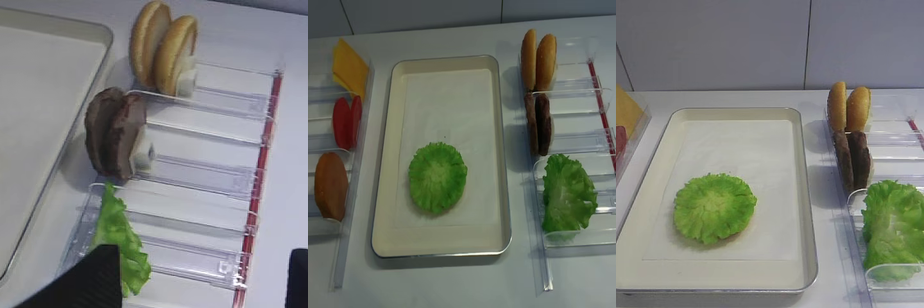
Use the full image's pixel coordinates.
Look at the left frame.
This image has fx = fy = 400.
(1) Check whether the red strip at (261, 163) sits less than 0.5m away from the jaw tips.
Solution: Yes
